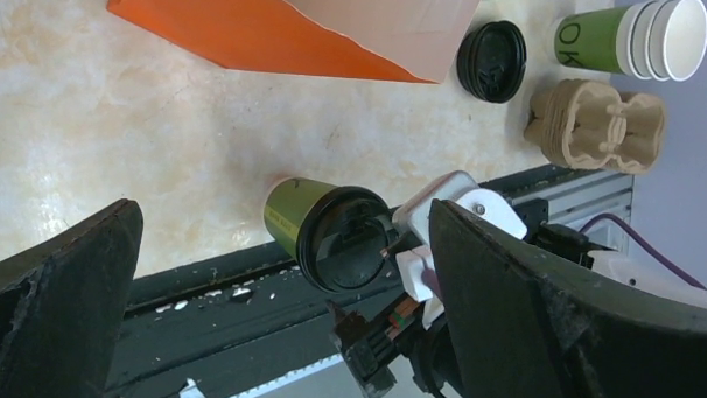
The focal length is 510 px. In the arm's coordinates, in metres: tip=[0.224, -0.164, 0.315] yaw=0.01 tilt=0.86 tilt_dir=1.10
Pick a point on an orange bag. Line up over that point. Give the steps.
Orange bag: pixel (366, 14)
Going straight down, the gripper lands at: (110, 123)
Gap right in the picture ≈ 0.114 m
Gap up in the picture ≈ 0.074 m
Picture right, in the arm's axes = (cos(yaw), sin(yaw)) = (cos(0.01), sin(0.01)) = (1.000, 0.010)
Picture up, in the arm's axes = (-sin(yaw), cos(yaw)) = (-0.010, 1.000)
Move = gap right × picture right + gap up × picture up = 0.114 × (1.000, 0.010) + 0.074 × (-0.010, 1.000) = (0.113, 0.075) m
Target = tip + move = (0.224, -0.164) + (0.113, 0.075) = (0.337, -0.089) m
Length of the move = √(0.113² + 0.075²) = 0.136 m
Lined up to begin with (within 0.02 m)? 0.136 ≥ 0.02, so no
